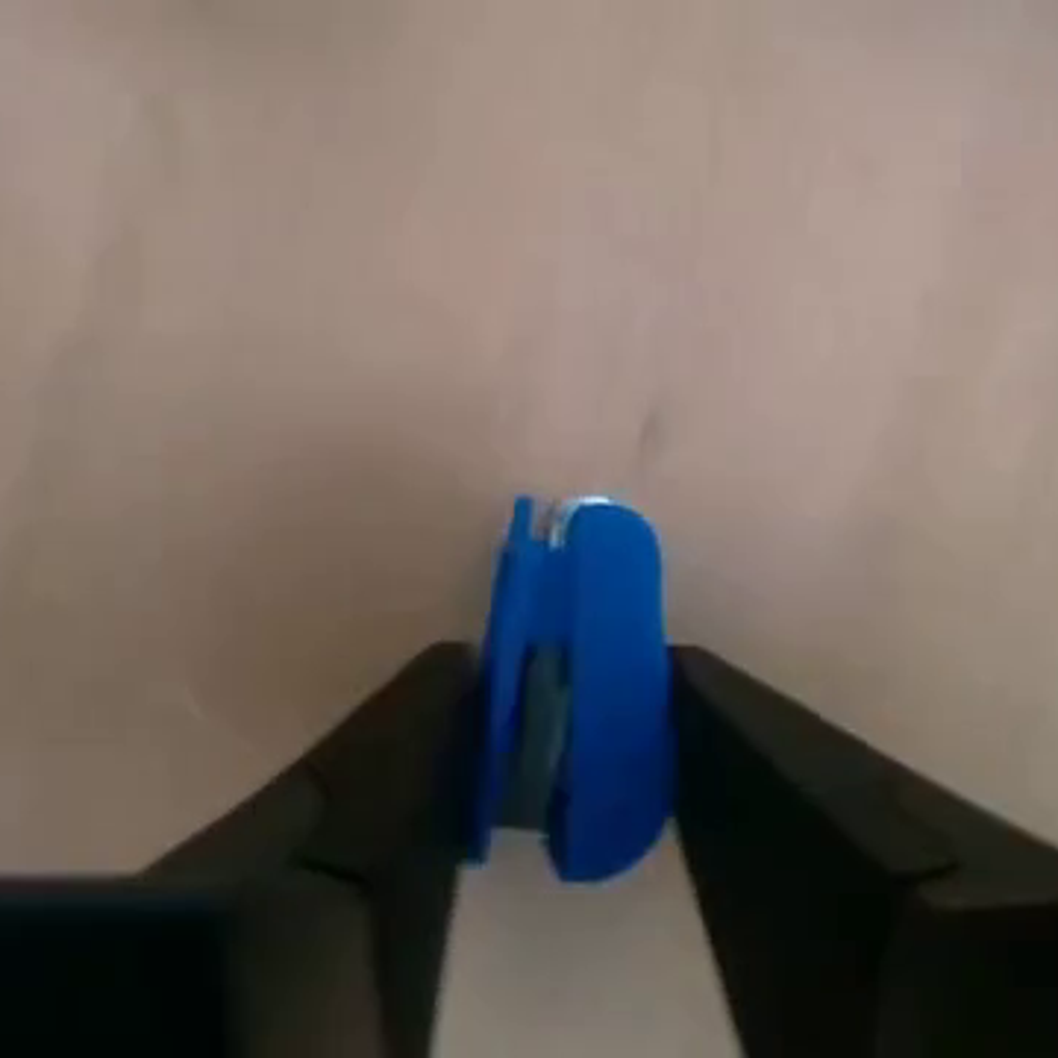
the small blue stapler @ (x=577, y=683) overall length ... 3.8 cm
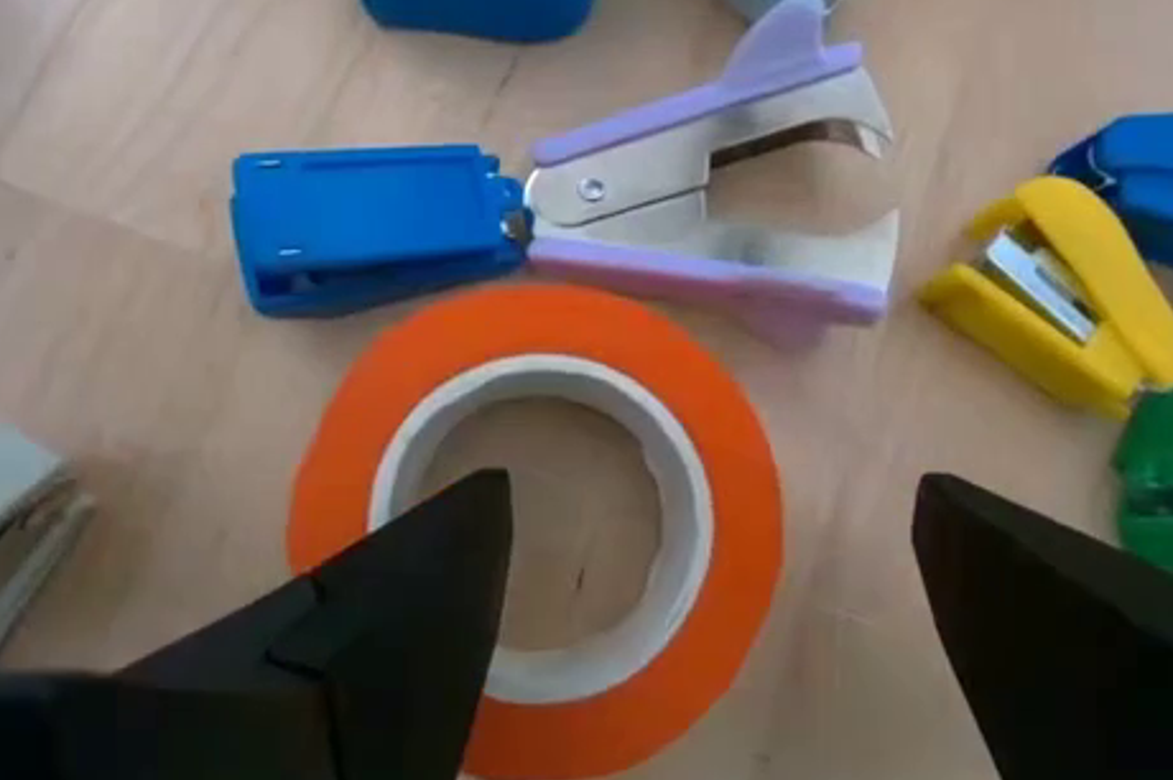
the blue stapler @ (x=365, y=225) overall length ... 3.9 cm
